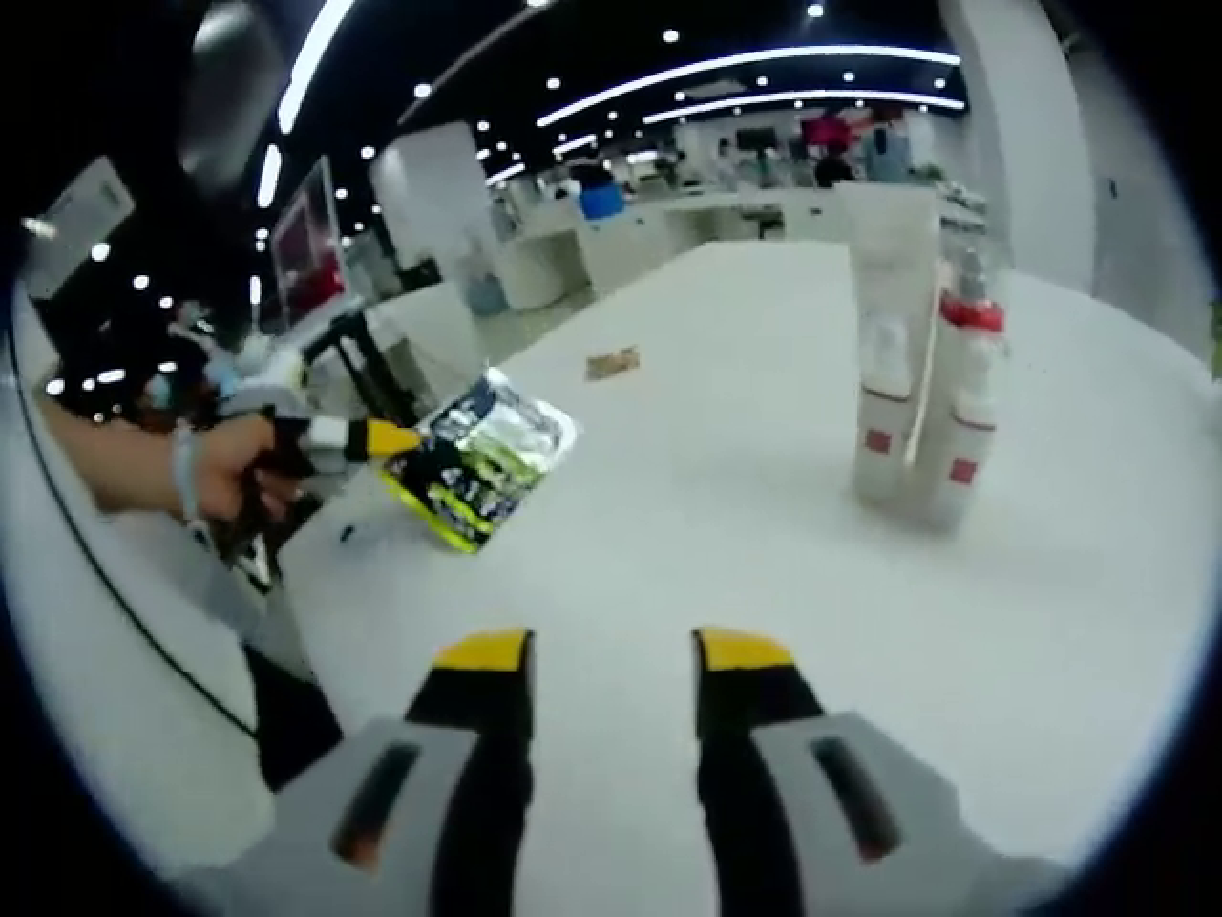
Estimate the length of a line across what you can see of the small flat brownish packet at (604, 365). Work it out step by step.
Real size ≈ 6.5 cm
Edges: (586, 370), (638, 358)
Size in the image = √((638 - 586)² + (370 - 358)²) = 53 px
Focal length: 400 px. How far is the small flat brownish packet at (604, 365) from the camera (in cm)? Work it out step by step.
Distance from the camera = focal length · real size / size in the image = 400 · 6.5 / 53 = 49.1 cm
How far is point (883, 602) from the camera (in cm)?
16.8
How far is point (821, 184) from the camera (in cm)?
288.6
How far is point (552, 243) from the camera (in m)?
3.441
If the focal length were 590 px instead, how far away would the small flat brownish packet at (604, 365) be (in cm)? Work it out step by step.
Distance from the camera = focal length · real size / size in the image = 590 · 6.5 / 53 = 72.4 cm
